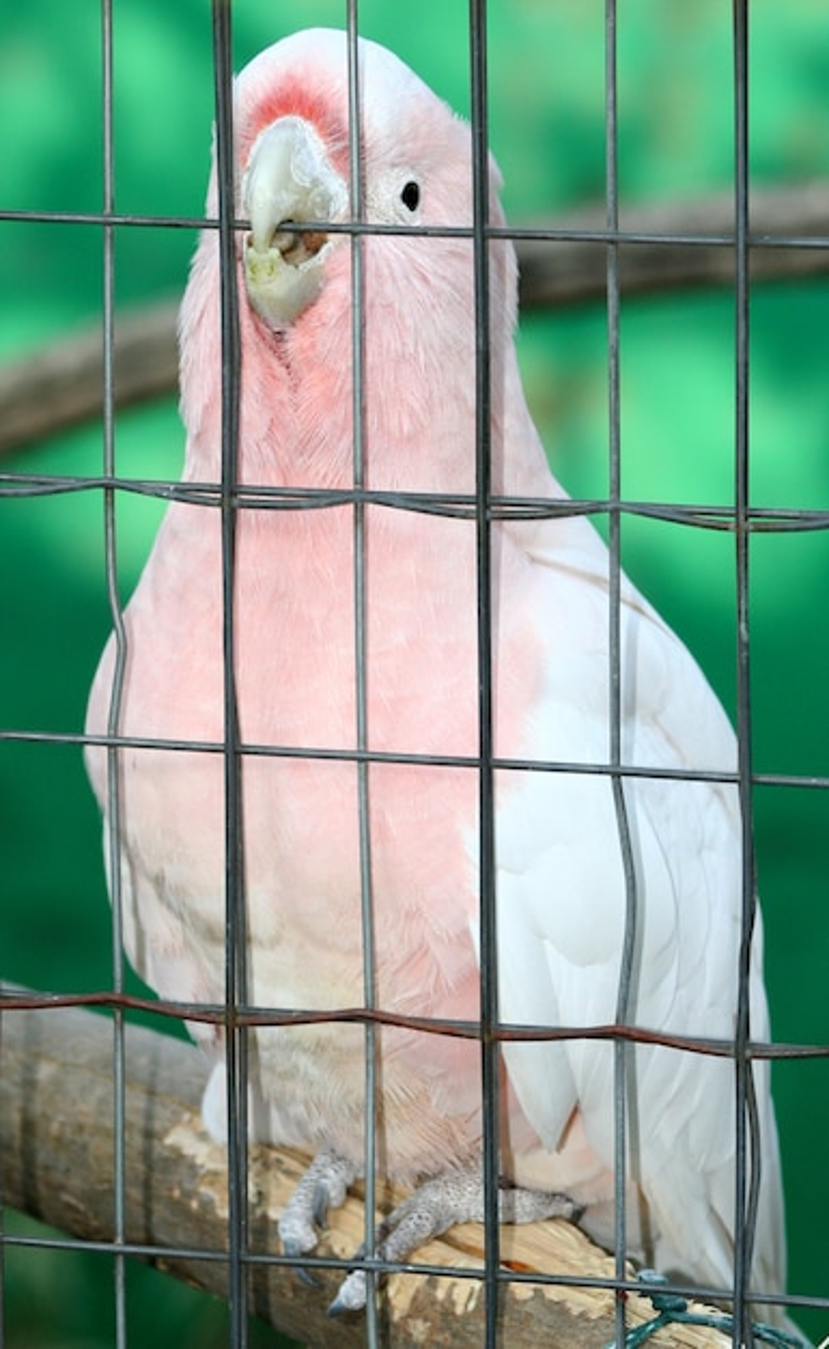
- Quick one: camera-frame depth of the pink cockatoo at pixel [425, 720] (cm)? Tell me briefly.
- Roughly 66.2 cm from the viewpoint.
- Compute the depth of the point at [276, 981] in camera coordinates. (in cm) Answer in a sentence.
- I'd say 69.4 cm.
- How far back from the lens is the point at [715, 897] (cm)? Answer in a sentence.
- It's about 70.5 cm away.
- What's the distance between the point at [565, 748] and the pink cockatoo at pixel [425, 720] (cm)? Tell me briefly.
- Approximately 3.4 cm.
